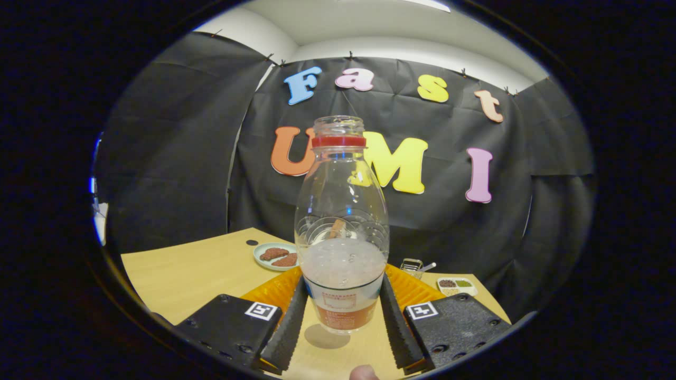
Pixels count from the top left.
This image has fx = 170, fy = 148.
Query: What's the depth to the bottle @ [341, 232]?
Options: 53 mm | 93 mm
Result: 93 mm
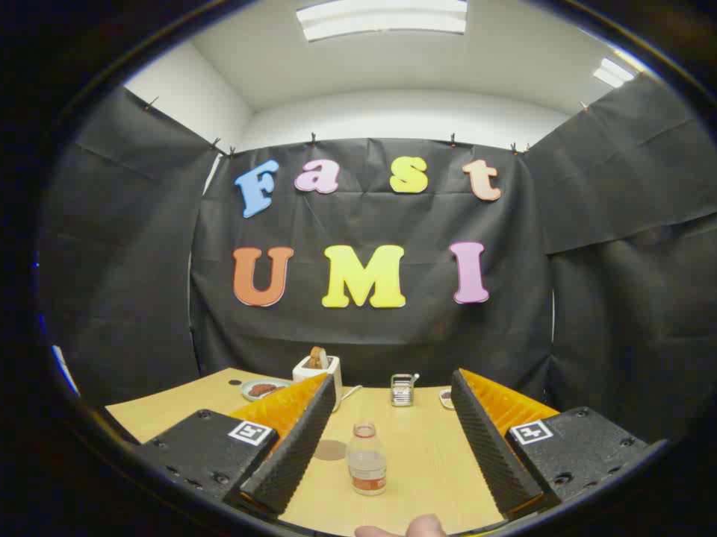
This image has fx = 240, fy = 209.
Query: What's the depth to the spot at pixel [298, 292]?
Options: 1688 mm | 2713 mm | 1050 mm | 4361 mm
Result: 1050 mm
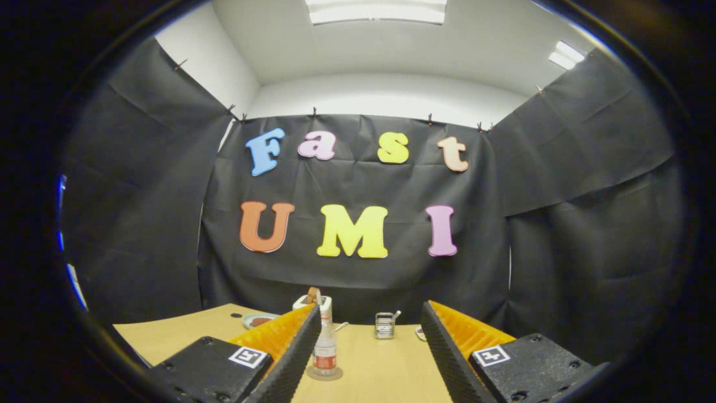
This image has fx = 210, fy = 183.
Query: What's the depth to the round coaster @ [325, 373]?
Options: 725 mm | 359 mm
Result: 359 mm
